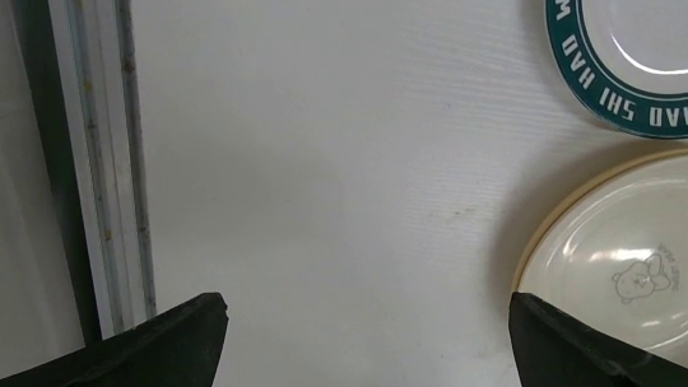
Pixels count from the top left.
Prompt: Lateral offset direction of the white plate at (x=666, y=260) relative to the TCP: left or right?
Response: right

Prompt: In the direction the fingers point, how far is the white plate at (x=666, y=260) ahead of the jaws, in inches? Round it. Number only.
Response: 5

